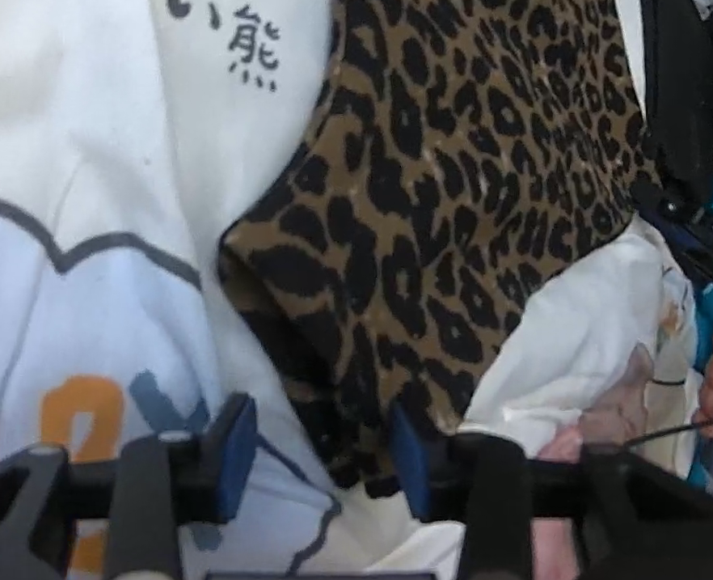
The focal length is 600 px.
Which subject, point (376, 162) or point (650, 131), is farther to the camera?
point (650, 131)

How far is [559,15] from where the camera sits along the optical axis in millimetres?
278

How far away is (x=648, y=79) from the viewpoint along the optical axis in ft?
1.33

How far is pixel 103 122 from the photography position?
0.385 feet

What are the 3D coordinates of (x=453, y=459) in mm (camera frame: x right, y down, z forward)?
(17, 29, 99)

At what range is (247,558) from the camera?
5.78 inches

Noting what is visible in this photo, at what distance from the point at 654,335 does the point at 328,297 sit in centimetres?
32.2

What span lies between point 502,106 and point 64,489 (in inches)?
8.41

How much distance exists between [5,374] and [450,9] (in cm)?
19.9

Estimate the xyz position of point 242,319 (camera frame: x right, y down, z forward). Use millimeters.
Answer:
(-28, 8, 147)

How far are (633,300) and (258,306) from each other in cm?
28.6

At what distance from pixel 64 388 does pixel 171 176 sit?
0.05 meters

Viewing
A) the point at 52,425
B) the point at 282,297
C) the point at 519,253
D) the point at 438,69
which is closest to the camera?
the point at 52,425

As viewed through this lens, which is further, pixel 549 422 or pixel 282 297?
pixel 549 422

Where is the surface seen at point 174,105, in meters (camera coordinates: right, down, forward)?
(-0.043, -0.043, 0.132)

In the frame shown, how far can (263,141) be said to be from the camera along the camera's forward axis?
153 mm

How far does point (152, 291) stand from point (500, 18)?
0.21 m

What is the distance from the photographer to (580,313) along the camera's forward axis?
0.29 metres

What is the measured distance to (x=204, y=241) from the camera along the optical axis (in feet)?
0.46

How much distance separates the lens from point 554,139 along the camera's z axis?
0.878 ft

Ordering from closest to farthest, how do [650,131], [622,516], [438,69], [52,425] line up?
[622,516]
[52,425]
[438,69]
[650,131]

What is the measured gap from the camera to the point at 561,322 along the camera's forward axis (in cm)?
28.1

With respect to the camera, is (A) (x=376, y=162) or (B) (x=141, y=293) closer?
(B) (x=141, y=293)
